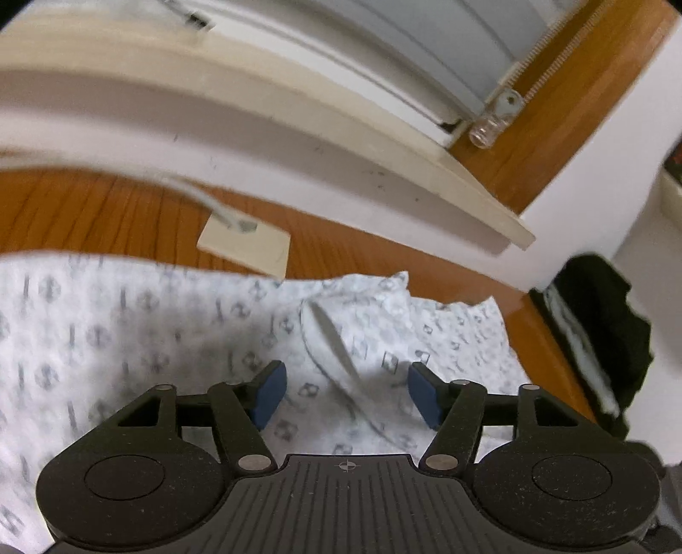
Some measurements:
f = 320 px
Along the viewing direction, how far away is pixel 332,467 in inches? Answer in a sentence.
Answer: The scene depth at pixel 332,467 is 2.4 inches.
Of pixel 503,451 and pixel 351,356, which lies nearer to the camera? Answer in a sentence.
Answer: Of pixel 503,451 and pixel 351,356, nearest the camera position is pixel 503,451.
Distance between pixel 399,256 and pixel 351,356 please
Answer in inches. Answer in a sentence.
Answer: In the real scene, pixel 399,256 and pixel 351,356 are separated by 7.6 inches, point to point.
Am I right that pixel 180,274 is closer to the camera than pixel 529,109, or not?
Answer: yes
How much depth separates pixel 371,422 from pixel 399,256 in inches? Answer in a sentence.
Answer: Along the optical axis, pixel 399,256 is offset behind pixel 371,422 by 7.2 inches.
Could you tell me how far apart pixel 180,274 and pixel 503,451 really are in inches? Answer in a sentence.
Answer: The distance from pixel 180,274 to pixel 503,451 is 6.6 inches.
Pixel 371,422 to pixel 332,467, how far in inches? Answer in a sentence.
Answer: The real-world distance between pixel 371,422 and pixel 332,467 is approximately 4.7 inches.
